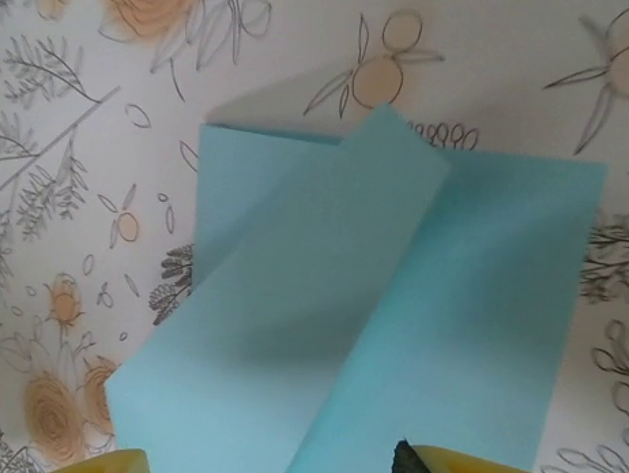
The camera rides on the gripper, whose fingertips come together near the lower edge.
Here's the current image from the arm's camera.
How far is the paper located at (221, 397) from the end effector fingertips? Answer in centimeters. approx. 4.0 centimeters
